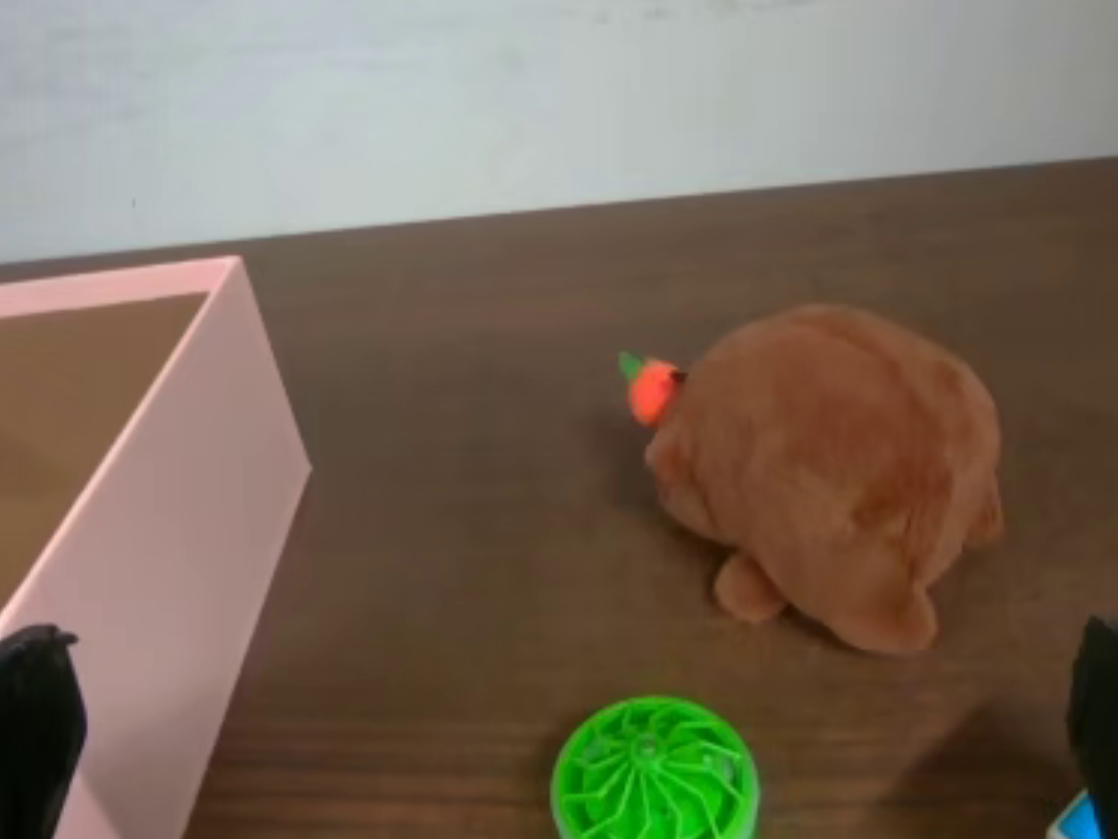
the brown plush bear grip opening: 3.9 inches
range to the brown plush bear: 11.1 inches
